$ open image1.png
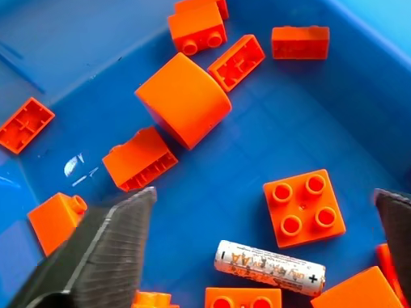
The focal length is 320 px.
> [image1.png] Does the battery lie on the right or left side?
Right
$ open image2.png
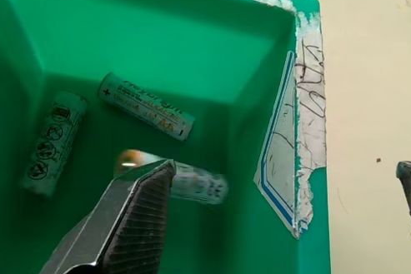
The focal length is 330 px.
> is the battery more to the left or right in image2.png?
Left
